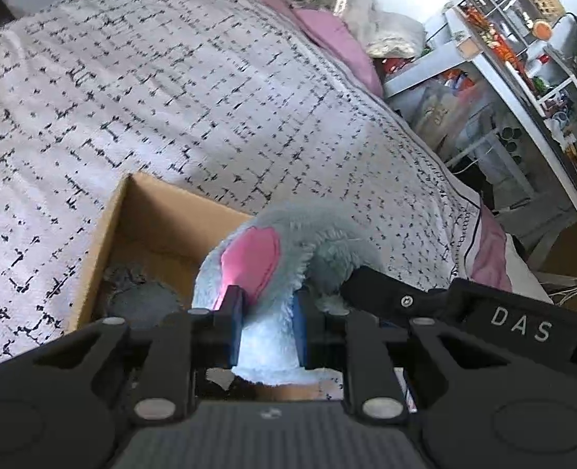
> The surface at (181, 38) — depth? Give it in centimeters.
Around 45.9 cm.
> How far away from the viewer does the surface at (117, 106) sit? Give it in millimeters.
The camera is 358 mm from the surface at (117, 106).
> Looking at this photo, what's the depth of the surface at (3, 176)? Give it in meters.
It's about 0.261 m away.
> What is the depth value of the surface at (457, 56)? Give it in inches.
I'd estimate 25.2 in.
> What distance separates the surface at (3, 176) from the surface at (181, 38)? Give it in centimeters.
Best guess: 30.9 cm.
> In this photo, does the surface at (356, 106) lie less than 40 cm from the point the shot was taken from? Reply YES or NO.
NO
